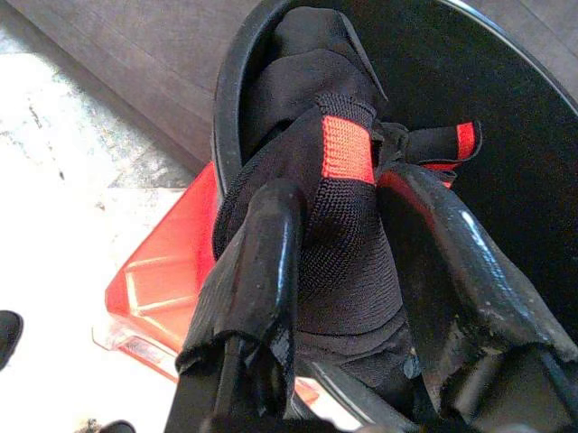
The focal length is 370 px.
If I'm looking through this camera, how far away is the surface at (13, 175)?
740 mm
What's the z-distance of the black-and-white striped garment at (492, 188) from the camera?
black-and-white striped garment not visible
Can you see a black garment? Return a boolean.
true
Estimate the distance between the camera and the surface at (214, 39).
549 mm
